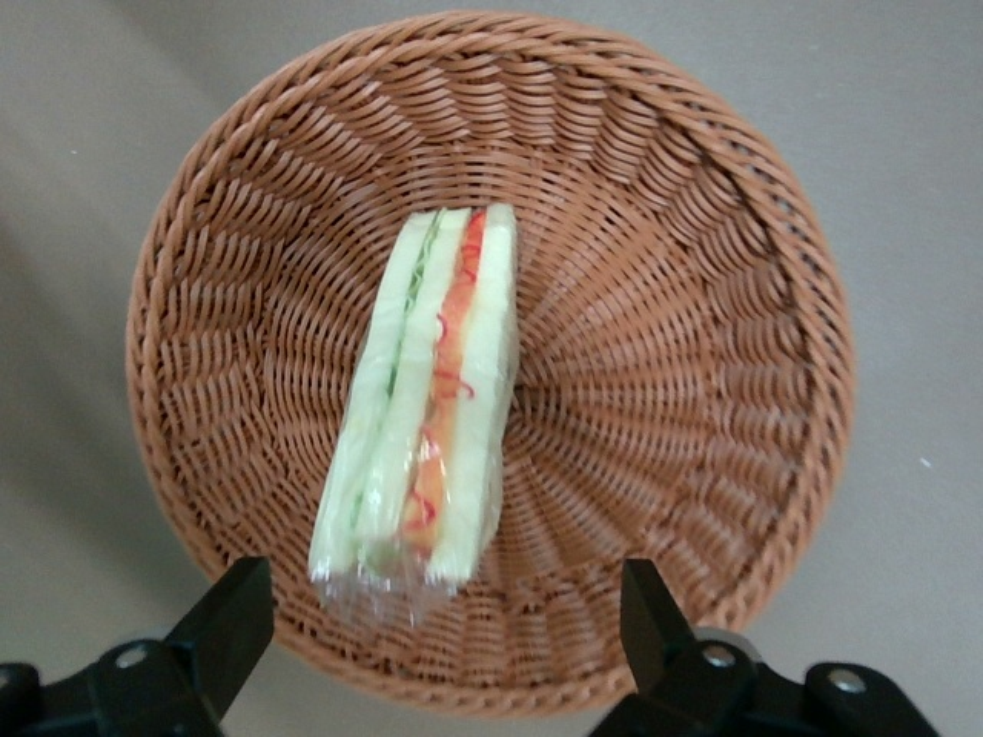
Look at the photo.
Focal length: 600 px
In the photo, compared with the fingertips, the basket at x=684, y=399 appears higher.
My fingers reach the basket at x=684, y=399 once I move 9.9 cm right, 2.3 cm up and 11.3 cm forward.
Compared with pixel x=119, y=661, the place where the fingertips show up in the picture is higher.
